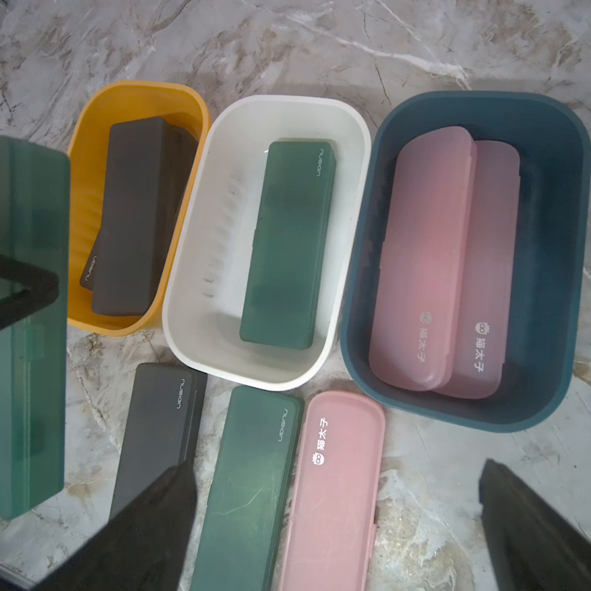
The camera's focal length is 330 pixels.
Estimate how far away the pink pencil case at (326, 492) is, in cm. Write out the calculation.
Real span: about 7.3 cm
Opposite edges: (294, 488), (375, 500)
Span in pixels = sqrt((375 - 294)^2 + (500 - 488)^2) = 82 px
Depth = focal length * real span / span in pixels = 330 * 7.3 / 82 = 29.4 cm
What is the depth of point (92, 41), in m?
0.48
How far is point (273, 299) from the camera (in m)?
0.32
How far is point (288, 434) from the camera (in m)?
0.30
